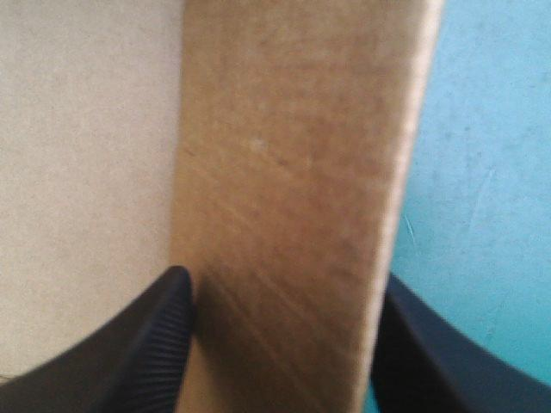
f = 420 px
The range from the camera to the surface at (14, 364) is 192 mm.
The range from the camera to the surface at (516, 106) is 157 mm.
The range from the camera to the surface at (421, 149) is 163 mm.
